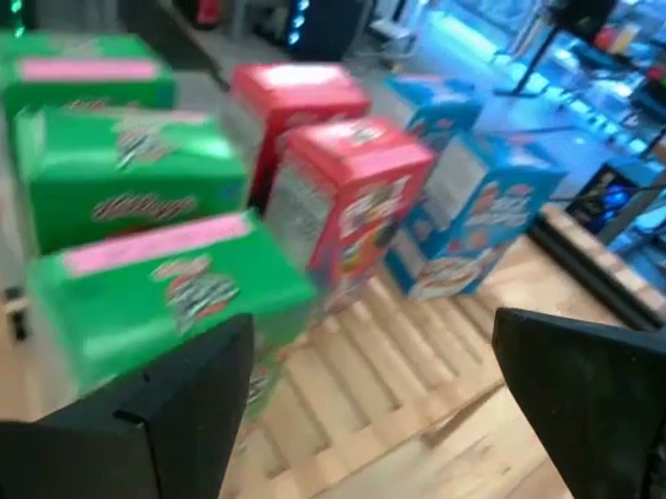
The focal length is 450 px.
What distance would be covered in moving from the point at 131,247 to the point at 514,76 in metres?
4.491

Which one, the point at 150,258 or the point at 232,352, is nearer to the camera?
the point at 232,352

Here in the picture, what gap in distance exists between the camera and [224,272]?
14.3cm

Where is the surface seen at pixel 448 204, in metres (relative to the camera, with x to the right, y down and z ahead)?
(0.073, -0.028, 0.284)

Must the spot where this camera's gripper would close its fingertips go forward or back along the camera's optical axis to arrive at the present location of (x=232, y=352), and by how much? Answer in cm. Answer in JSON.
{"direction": "back", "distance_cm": 1.9}

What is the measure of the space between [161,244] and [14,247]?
4.71 inches

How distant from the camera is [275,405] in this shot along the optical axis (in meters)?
0.241

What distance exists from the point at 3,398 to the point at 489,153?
27.2 cm

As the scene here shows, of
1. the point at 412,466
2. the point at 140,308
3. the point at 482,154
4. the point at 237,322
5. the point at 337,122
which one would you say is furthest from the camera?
the point at 412,466

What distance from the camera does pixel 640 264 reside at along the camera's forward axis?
2579 mm

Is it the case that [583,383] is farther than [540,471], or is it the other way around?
[540,471]

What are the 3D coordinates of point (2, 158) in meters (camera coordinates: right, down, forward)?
(-0.133, -0.037, 0.179)

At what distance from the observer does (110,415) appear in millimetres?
60

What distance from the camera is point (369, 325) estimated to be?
30.4 cm

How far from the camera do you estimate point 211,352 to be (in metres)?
0.082

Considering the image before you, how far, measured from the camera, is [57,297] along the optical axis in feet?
0.392

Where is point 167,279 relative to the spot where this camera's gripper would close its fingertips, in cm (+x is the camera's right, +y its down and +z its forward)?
(-5.9, -1.1, 2.5)

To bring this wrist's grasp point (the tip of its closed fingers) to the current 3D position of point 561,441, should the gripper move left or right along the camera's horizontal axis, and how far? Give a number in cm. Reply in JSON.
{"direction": "right", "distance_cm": 3.2}

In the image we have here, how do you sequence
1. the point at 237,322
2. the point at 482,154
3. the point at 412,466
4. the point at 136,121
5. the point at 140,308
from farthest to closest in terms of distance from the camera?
the point at 412,466
the point at 482,154
the point at 136,121
the point at 140,308
the point at 237,322

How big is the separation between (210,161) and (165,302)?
0.058 meters

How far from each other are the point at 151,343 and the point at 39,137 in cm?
7.7

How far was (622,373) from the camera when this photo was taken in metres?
0.066

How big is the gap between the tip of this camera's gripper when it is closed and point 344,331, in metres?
0.187

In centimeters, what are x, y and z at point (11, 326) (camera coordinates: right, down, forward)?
(-15.3, 3.7, 21.1)

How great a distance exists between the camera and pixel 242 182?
168mm

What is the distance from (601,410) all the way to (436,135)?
0.266 m

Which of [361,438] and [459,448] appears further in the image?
[459,448]
